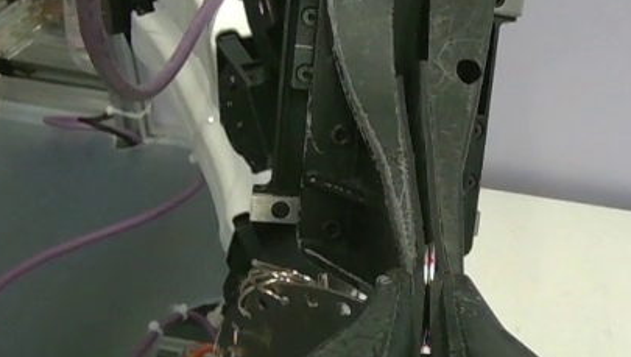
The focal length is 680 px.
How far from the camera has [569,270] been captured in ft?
2.113

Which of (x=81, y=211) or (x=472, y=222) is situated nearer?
(x=472, y=222)

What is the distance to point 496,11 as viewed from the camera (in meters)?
0.219

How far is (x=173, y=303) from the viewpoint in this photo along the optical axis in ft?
2.032

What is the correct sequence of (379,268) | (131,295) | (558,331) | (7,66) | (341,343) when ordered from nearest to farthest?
(341,343) < (379,268) < (558,331) < (131,295) < (7,66)

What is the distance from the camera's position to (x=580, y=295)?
24.33 inches

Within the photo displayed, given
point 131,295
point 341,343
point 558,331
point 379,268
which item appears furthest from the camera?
point 131,295

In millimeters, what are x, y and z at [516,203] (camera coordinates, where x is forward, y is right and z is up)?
(728, 224, -28)

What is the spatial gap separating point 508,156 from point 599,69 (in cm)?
14.3

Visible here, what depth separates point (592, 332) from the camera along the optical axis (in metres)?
0.580

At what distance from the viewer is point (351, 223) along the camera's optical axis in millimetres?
207

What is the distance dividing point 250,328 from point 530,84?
0.554 m

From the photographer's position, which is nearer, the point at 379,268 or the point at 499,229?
the point at 379,268

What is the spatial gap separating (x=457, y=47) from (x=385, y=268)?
0.068m

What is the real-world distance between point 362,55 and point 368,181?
0.122 feet

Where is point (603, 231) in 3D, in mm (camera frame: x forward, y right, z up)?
(689, 310, -57)

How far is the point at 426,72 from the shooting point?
7.60 inches

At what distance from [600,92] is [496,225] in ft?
0.576

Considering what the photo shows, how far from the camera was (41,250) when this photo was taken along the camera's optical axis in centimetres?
67.6

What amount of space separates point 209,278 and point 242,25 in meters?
0.309

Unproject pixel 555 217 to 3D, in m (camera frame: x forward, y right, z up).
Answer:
(0.708, 0.262, -0.042)

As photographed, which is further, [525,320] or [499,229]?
[499,229]

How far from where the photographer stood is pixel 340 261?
0.204 m
